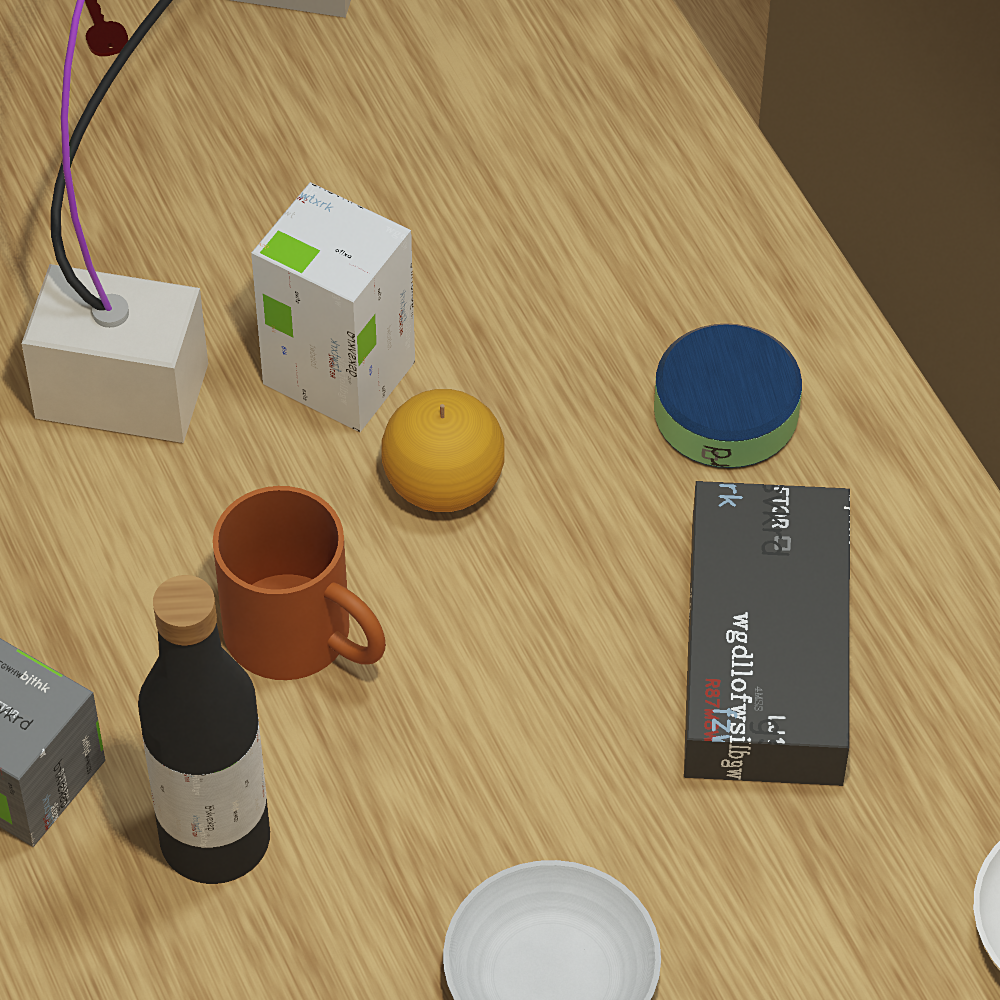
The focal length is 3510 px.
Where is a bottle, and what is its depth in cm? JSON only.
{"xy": [202, 742], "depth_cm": 176.2}
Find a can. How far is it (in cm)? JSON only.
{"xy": [727, 395], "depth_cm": 202.2}
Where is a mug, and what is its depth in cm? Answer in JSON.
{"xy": [286, 557], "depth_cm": 197.3}
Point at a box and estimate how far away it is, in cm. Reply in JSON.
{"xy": [335, 306], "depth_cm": 196.1}
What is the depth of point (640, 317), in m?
2.10
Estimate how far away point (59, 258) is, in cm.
198.6
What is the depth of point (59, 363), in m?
2.00
